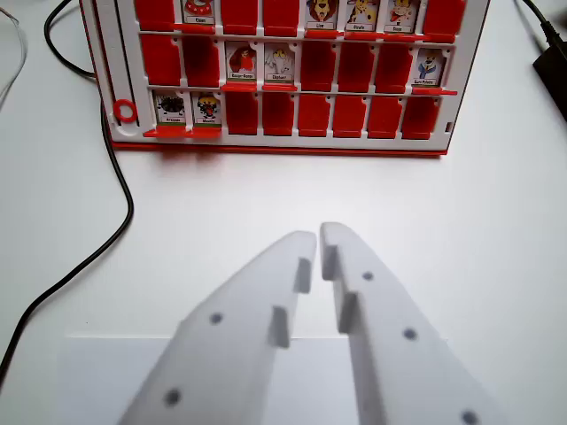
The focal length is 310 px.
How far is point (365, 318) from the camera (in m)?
0.06
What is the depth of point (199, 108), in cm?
26.8
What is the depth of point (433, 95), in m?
0.26
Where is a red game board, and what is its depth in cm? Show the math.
Position in the image: (283, 81)
Endpoints: (97, 77), (467, 77)
Apparent span = 467 − 97 = 370 px
Physical span ≈ 30.1 cm
Distance from the camera = focal length × physical span ÷ apparent span = 310 × 30.1 ÷ 370 = 25.2 cm
